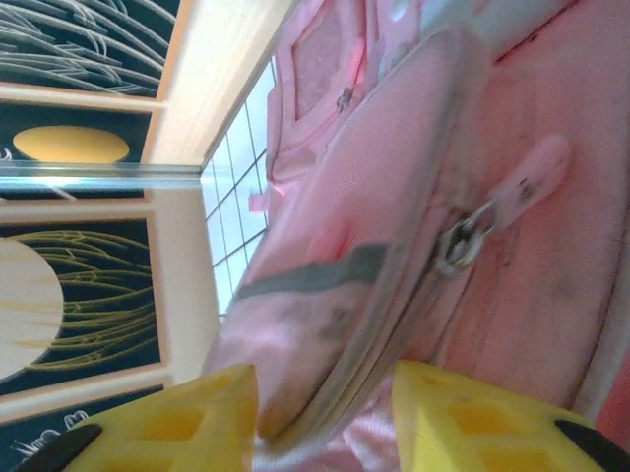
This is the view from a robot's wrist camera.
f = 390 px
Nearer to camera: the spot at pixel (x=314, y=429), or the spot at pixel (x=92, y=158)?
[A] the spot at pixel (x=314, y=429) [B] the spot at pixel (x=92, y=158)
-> [A] the spot at pixel (x=314, y=429)
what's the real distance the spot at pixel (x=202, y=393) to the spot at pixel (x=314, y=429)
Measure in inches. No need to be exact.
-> 1 inch.
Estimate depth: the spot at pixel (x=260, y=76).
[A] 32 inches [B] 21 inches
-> [B] 21 inches
